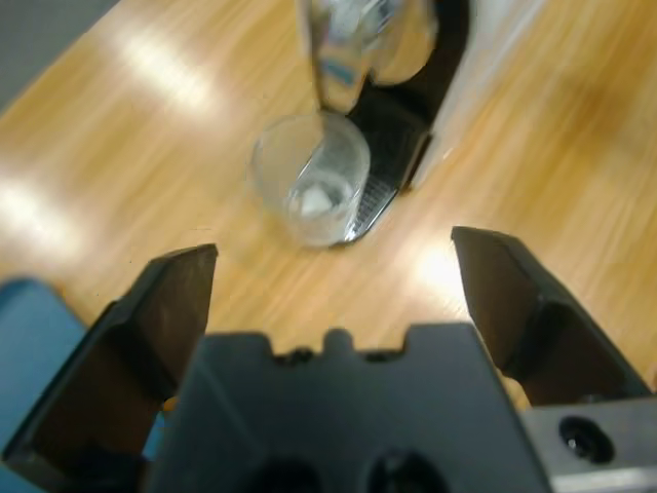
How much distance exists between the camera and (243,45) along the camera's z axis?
0.330 meters

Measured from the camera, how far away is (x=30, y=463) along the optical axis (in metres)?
0.048

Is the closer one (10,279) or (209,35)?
(10,279)

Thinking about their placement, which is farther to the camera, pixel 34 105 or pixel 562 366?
pixel 34 105

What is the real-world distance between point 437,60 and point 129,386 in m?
0.171

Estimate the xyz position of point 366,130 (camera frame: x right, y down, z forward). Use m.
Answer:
(0.023, -0.098, 0.220)

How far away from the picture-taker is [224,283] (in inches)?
10.99

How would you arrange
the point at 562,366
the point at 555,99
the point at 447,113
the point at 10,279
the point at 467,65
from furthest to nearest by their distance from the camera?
the point at 555,99 → the point at 10,279 → the point at 447,113 → the point at 467,65 → the point at 562,366

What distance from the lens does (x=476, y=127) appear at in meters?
0.307

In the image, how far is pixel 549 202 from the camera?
29.1 centimetres

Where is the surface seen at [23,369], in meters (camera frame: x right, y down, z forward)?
(-0.278, 0.092, 0.263)

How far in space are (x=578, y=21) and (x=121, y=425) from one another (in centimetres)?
52.5

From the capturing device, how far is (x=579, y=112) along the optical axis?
31.0 centimetres

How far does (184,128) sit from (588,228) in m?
0.408

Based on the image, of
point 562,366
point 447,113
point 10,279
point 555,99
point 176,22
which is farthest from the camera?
point 176,22

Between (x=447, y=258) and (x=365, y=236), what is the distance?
3.06 inches

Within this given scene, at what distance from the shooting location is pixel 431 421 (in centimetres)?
4.3

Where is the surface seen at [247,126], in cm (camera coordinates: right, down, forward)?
(-8.9, -14.2, 31.0)

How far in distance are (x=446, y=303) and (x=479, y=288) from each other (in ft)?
0.606

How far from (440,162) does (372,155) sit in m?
0.092

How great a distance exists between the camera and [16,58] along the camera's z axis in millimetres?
1218

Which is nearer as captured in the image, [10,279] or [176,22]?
[10,279]

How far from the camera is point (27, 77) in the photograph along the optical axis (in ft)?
3.922
